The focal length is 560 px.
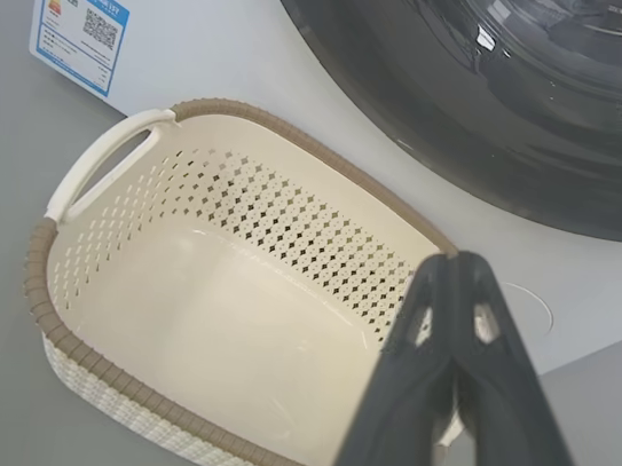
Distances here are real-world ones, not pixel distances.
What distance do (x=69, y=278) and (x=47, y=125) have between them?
15.9 centimetres

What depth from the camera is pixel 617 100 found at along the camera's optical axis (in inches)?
12.11

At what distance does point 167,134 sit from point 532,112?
24.0 centimetres

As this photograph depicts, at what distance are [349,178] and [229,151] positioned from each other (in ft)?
0.301

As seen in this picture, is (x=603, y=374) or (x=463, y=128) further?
(x=603, y=374)

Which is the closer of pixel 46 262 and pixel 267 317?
pixel 46 262

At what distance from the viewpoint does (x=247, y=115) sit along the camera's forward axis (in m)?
0.425

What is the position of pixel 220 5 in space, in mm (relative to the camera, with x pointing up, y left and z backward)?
(151, 59, -386)

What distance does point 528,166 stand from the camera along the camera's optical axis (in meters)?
0.328

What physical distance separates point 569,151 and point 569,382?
38.0 centimetres

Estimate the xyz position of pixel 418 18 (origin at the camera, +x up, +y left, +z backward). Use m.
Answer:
(0.123, -0.059, -0.310)

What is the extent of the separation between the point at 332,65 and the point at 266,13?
0.066 meters

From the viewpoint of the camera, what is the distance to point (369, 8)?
31.1 centimetres

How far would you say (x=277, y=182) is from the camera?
1.539ft

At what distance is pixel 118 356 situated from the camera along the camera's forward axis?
453 millimetres

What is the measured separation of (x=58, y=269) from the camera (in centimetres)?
37.5

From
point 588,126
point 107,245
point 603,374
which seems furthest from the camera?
point 603,374

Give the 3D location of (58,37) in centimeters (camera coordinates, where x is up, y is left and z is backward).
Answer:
(15.0, 18.6, -47.0)

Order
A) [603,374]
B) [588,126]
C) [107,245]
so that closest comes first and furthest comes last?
1. [588,126]
2. [107,245]
3. [603,374]

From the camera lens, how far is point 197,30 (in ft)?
1.346

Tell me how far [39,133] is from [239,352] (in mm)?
232

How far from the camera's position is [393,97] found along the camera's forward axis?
34.2cm

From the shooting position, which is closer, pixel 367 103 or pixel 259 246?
pixel 367 103
